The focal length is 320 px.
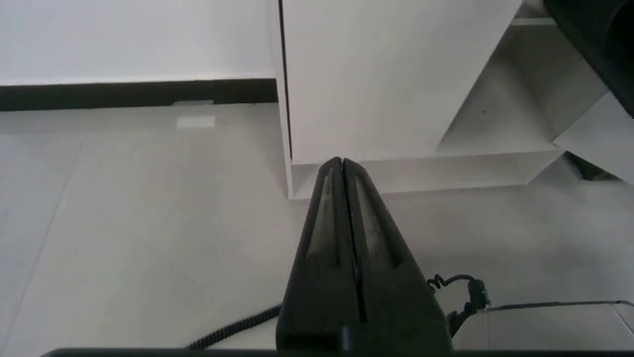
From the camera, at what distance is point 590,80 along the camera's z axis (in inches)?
12.22

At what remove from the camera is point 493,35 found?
0.743ft

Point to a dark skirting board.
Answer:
[129, 94]

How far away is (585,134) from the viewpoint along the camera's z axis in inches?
13.02
